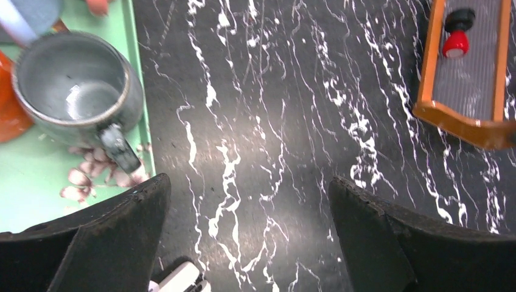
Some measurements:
Q1. Please tell me how long the handle at 120,153 is. Report lengths in cm.
A1. 4.3

Q2. How wide does the handle at 120,153 measure (cm)?
A2. 1.9

Q3. Which one is deeper in the image, the green floral tray or the handle at 120,153?
A3. green floral tray

